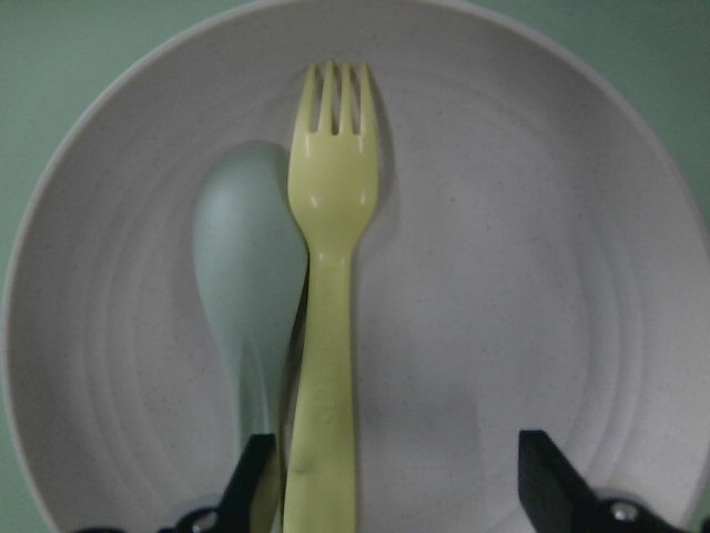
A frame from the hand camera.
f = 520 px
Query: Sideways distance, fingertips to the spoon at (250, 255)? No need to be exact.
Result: 2 inches left
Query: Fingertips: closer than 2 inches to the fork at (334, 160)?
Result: No
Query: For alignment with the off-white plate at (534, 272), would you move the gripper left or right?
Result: Right
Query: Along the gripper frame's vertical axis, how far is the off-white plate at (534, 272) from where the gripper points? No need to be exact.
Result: 2 inches up
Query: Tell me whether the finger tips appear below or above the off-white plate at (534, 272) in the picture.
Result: Below
